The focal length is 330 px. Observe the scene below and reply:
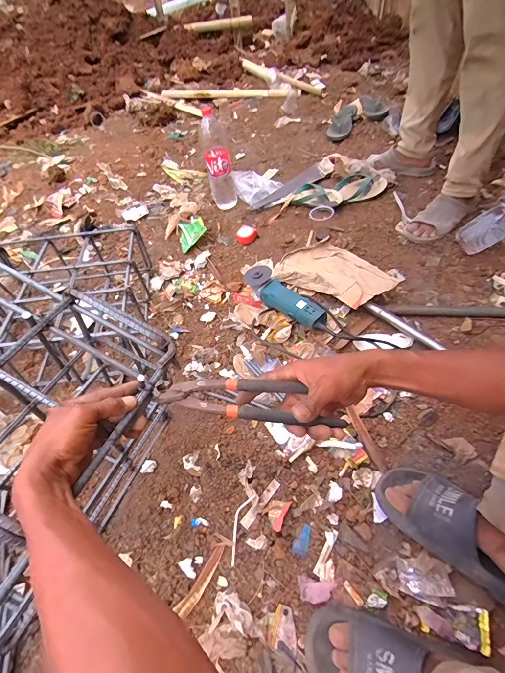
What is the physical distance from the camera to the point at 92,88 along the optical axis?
1.858 metres

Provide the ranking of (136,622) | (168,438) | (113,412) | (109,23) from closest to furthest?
1. (136,622)
2. (113,412)
3. (168,438)
4. (109,23)

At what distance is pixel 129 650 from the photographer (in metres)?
0.189

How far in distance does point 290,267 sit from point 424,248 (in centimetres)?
41.0

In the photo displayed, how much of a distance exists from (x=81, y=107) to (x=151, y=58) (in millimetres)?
656

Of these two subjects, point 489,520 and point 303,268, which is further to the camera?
point 303,268

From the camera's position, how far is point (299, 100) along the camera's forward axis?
1.776m

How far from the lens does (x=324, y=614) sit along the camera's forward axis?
1.583ft

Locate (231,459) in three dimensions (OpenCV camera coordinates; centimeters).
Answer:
(-4.2, 24.5, 65.5)

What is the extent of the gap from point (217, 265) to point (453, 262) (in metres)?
0.681

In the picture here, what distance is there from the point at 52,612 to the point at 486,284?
104.7 centimetres

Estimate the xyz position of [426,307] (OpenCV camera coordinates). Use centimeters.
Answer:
(44.0, -7.2, 83.0)

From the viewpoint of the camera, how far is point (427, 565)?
1.668 ft

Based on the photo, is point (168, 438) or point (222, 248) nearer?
point (168, 438)

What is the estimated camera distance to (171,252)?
1.084m

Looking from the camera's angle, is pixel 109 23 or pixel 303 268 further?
pixel 109 23

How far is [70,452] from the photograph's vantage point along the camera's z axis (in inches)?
12.19

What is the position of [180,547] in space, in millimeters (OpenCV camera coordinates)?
(-125, 365, 566)

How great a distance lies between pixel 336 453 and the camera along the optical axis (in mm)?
629

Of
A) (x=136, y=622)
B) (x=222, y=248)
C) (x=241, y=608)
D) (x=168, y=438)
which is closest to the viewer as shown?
(x=136, y=622)

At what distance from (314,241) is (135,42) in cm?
214.7

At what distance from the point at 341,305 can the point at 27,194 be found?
1.315 metres

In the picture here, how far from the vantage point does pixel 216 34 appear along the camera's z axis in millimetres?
2177
